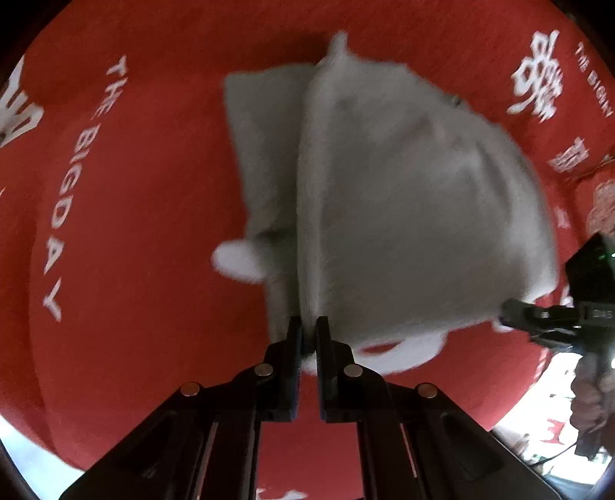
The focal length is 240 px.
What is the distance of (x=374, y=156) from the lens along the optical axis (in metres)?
0.158

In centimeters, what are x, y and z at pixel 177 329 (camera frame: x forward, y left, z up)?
(12.7, 8.3, -4.2)

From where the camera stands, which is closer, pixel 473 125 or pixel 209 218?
pixel 209 218

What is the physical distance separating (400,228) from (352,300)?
0.197ft

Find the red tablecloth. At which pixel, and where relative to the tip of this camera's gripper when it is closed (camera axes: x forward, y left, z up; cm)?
[134,269], offset (-0.3, 11.7, 3.0)

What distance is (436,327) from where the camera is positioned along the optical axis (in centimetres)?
15.1

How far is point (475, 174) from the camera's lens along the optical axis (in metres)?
0.182

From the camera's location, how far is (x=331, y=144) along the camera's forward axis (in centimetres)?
15.4

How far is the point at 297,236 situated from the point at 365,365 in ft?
0.317

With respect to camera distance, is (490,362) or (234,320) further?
(490,362)

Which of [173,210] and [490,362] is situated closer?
[173,210]

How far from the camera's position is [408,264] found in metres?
0.152

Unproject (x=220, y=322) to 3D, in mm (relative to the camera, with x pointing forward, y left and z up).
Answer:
(133, 54, -37)

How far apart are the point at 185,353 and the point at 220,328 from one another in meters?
0.030

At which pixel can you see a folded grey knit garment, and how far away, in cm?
(404, 207), 15.6 cm

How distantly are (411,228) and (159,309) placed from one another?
17.8cm

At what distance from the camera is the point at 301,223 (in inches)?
5.31

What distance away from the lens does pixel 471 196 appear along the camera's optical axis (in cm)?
17.3

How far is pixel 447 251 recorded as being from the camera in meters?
0.159
